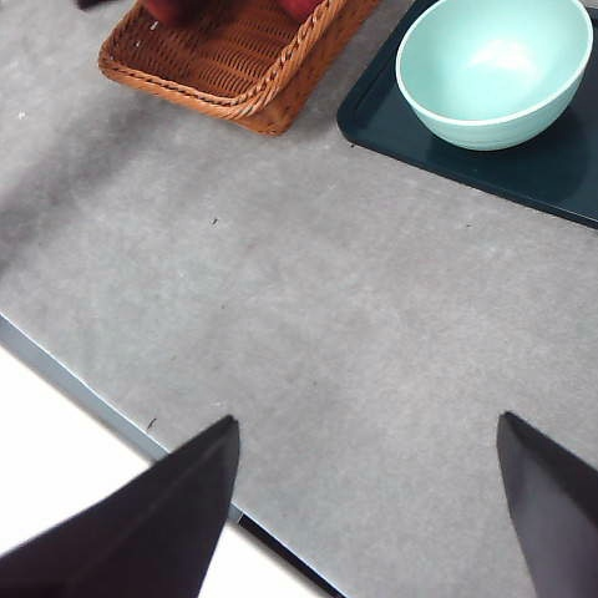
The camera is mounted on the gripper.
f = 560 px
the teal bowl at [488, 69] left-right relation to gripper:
right
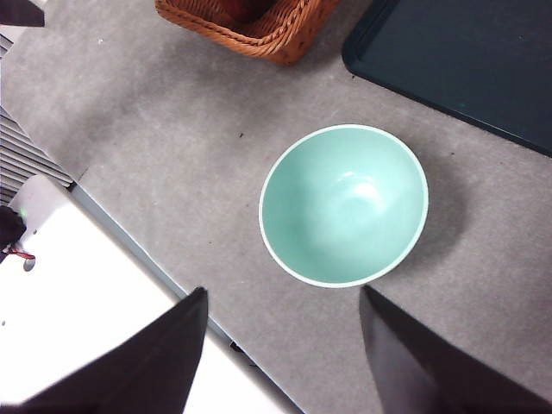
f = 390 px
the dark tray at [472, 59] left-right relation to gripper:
right
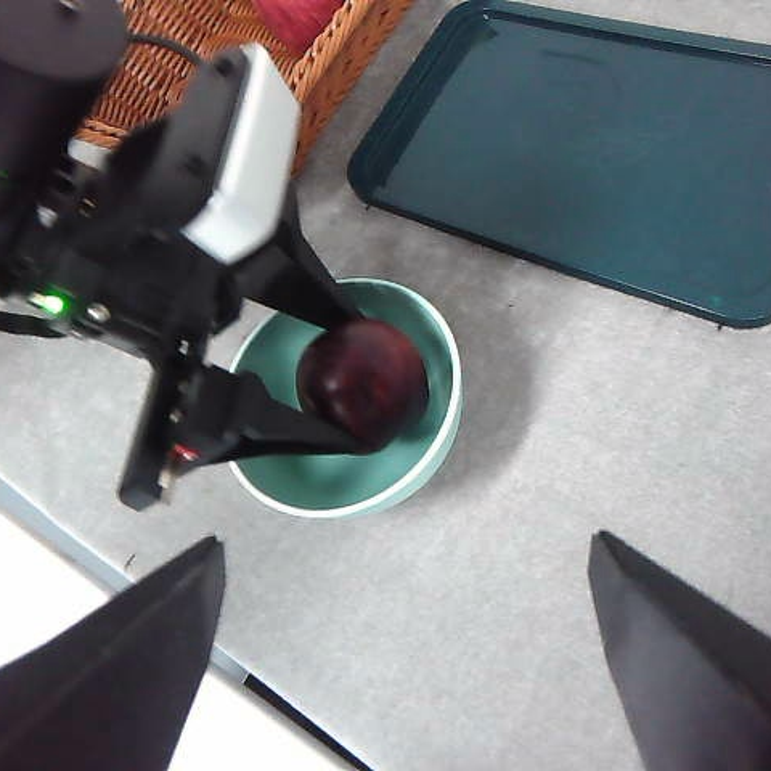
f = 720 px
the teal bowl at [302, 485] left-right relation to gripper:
left
